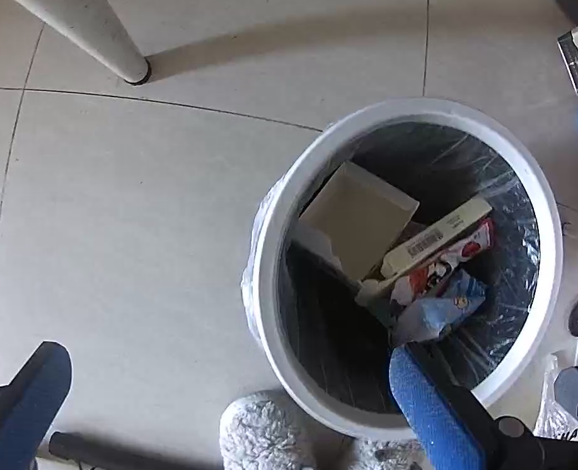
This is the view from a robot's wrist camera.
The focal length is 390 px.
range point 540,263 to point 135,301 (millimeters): 484
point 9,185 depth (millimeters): 468
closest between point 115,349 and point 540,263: point 540,263
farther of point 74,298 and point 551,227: point 74,298
